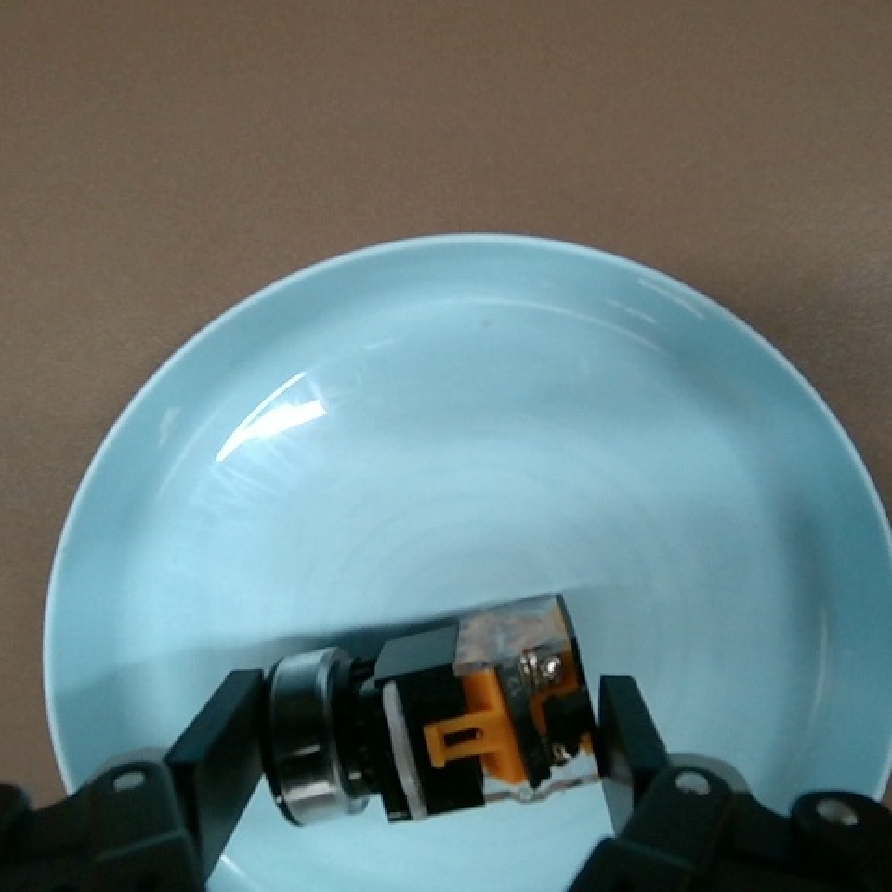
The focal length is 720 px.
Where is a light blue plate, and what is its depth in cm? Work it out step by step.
Pixel: (430, 426)
Edge pixels: (75, 504), (887, 529)
Apparent span = √((887 − 75)² + (529 − 504)²) = 812 px
Actual span ≈ 17.2 cm
Depth = focal length × actual span ÷ apparent span = 720 × 17.2 ÷ 812 = 15.3 cm
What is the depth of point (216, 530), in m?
0.165
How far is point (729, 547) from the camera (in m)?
0.166
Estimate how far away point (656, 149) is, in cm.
16.4
